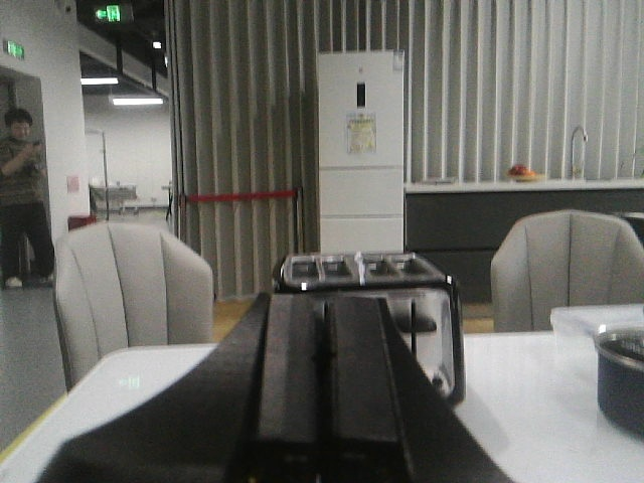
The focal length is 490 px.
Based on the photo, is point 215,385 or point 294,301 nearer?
point 215,385

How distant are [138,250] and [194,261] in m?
0.17

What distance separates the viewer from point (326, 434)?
0.07m

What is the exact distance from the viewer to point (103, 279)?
1454 mm

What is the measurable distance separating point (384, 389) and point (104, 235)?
1554 millimetres

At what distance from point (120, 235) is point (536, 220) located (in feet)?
4.43

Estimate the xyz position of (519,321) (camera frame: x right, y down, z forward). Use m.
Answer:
(0.650, 0.338, 1.638)

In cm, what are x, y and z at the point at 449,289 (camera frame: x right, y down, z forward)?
(16.2, 9.0, 63.4)

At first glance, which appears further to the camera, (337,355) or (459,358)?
(459,358)

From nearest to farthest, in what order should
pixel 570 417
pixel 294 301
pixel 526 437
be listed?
pixel 294 301, pixel 526 437, pixel 570 417

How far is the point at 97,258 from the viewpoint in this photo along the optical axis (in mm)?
1452

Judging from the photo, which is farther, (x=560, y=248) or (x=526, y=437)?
(x=560, y=248)

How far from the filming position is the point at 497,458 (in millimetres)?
550

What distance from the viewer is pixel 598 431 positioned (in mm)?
597

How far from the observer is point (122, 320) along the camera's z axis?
1.49 metres

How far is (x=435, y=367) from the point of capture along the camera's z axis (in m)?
0.64

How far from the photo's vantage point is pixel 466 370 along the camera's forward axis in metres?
0.78

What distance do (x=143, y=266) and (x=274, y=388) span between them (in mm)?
1544

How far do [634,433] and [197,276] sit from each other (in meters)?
1.23

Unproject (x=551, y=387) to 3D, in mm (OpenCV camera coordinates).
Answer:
(329, 242, 715)

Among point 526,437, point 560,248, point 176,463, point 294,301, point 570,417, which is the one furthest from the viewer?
point 560,248

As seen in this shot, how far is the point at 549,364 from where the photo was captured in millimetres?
794
